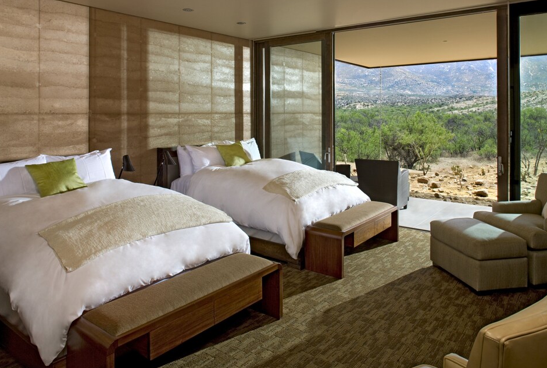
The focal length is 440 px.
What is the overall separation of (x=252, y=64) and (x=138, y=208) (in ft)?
13.9

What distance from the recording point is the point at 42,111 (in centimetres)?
438

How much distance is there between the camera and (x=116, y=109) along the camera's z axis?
5.00 metres

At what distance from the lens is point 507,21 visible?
458cm

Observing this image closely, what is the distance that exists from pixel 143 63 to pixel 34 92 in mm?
1347

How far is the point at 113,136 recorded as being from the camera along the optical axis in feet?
16.3

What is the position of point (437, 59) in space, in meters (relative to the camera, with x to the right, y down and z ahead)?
(3.32, -2.53, 8.90)

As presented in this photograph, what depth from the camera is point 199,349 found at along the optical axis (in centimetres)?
265

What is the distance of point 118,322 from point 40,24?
3.43m

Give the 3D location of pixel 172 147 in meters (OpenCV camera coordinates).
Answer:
(-1.28, -0.47, 5.62)

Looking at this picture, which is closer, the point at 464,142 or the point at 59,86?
the point at 59,86

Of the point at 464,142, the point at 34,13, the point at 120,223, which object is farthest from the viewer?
the point at 464,142

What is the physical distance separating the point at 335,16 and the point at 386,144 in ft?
21.9

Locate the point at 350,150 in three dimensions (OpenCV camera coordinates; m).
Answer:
(2.04, -0.88, 11.62)

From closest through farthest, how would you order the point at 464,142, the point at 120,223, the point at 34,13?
the point at 120,223
the point at 34,13
the point at 464,142

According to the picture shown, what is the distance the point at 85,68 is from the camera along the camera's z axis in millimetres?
4699

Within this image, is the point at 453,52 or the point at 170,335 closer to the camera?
the point at 170,335

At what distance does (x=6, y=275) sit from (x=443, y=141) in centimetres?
1003

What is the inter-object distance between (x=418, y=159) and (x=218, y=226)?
8756 millimetres

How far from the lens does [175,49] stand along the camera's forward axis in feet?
18.4

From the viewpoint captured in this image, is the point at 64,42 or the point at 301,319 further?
the point at 64,42

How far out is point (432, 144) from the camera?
10761 millimetres

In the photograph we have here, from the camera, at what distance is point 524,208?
4.01m
